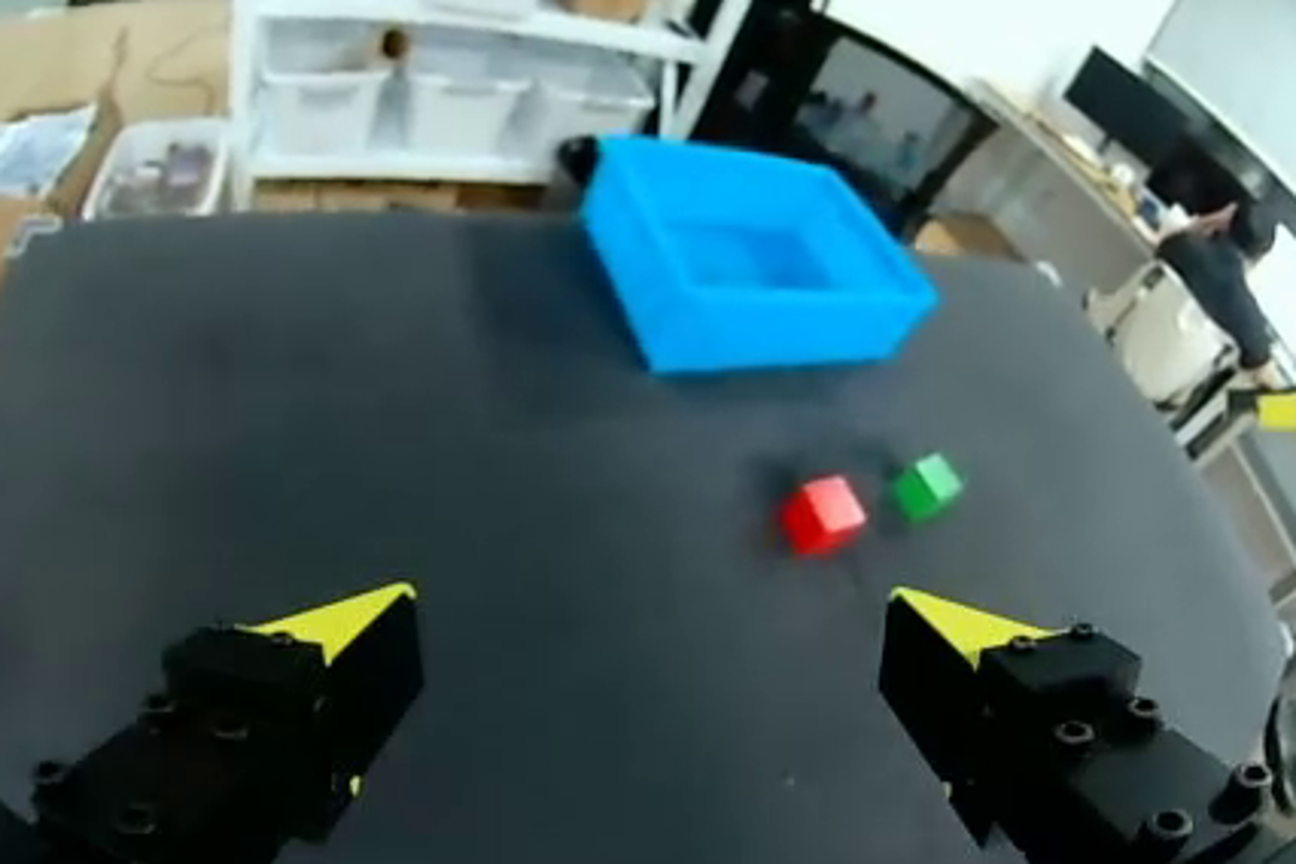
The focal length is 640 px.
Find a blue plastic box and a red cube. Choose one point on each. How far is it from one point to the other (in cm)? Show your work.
Blue plastic box: at (740, 257), depth ≈ 51.7 cm
Red cube: at (822, 512), depth ≈ 32.7 cm
Offset across the image ≈ 16.6 cm
Depth offset = 51.7 - 32.7 = 19.0 cm
Total distance = √(offset across the image² + depth offset²) = √(16.6² + 19.0²) = 25.2 cm
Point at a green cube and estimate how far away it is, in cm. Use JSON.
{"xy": [932, 485], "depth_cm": 37.3}
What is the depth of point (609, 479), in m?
0.33
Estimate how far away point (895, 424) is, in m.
0.45
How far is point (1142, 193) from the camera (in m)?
2.11
